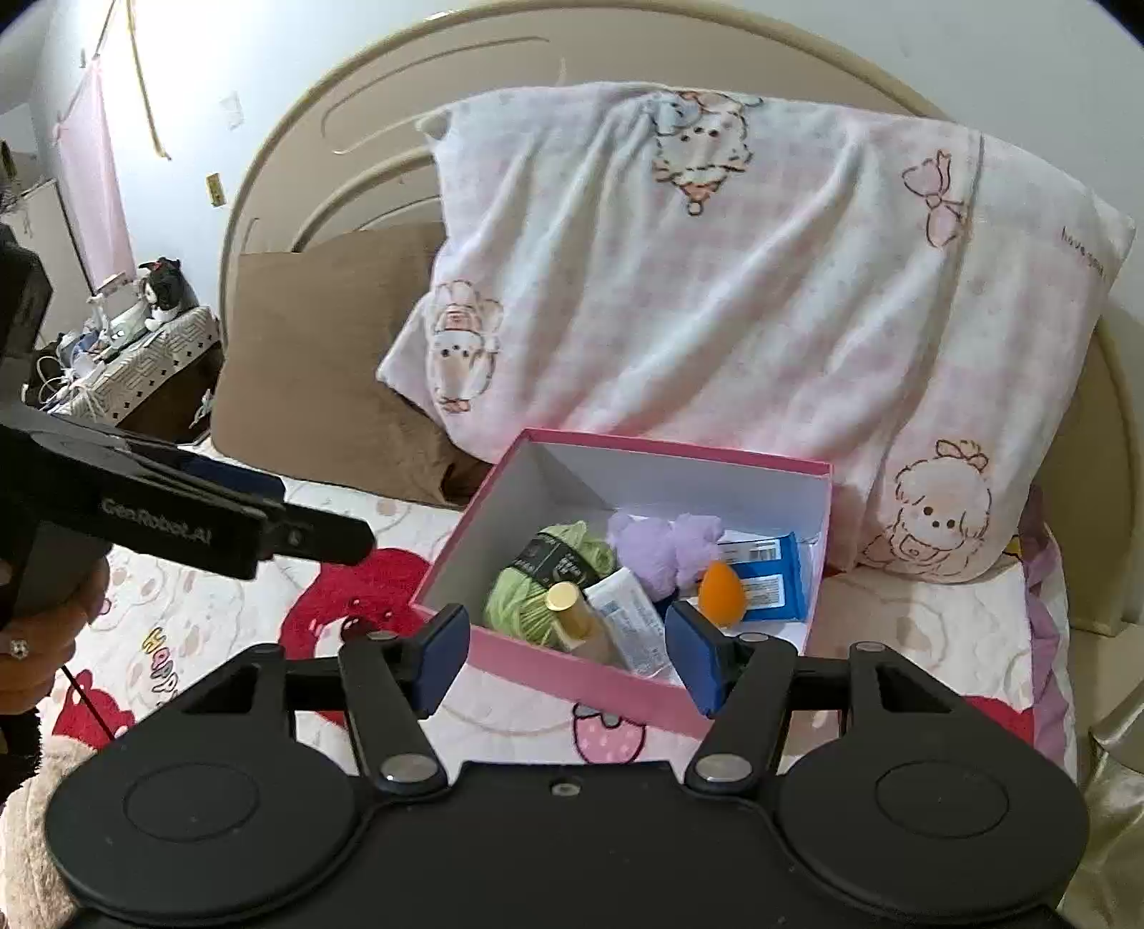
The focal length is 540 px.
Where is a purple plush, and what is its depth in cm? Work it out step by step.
Pixel: (669, 556)
Edges: (664, 598), (665, 520)
Apparent size = √((665 − 664)² + (598 − 520)²) = 78 px
Actual size ≈ 6.6 cm
Depth = focal length × actual size ÷ apparent size = 540 × 6.6 ÷ 78 = 45.7 cm
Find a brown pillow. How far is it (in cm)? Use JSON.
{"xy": [299, 401], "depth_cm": 68.3}
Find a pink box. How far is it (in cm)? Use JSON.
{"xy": [554, 475], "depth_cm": 53.0}
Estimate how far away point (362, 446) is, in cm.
63.3
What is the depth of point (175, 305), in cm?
129.6
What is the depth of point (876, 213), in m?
0.291
